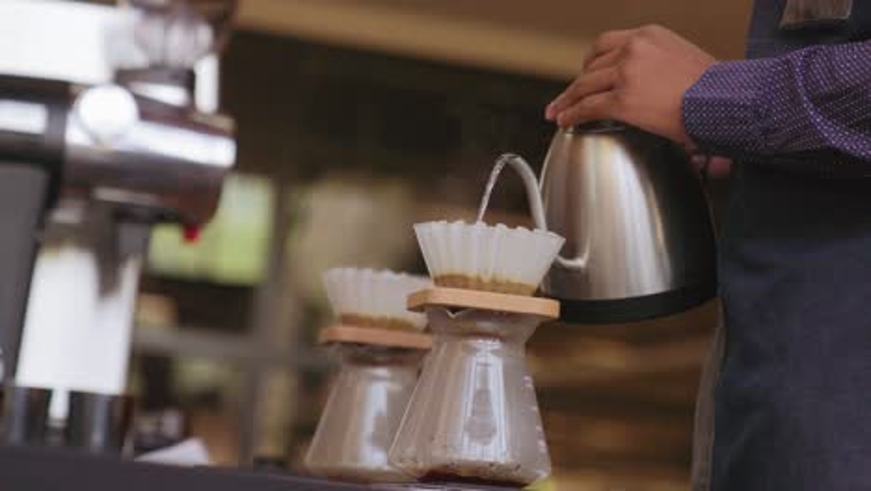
<question>Please tell me the depth of the shirt cuff as seen from the camera. (in m)</question>
<answer>1.92</answer>
<question>Please give distance of the shirt cuff at (728, 108) from the stainless steel kettle at (622, 224). (in m)</question>
<answer>0.19</answer>
<question>Has the kettle lid got more than 3.4 m of space between it and the camera?</question>
<answer>Nope.</answer>
<question>Distance of the stainless steel kettle from the lens? (in m)</question>
<answer>2.06</answer>
<question>Give me the range from the camera to the wooden stand at (484, 302). (in m)</question>
<answer>1.87</answer>
<question>Let me check the distance from the kettle lid at (598, 127) to the coffee dripper at (367, 374). (in m)</question>
<answer>0.30</answer>
<question>depth of the coffee dripper at (367, 374)
(in m)</question>
<answer>2.11</answer>
<question>Distance of the spot at (834, 283) from the lens? (in m)</question>
<answer>1.91</answer>
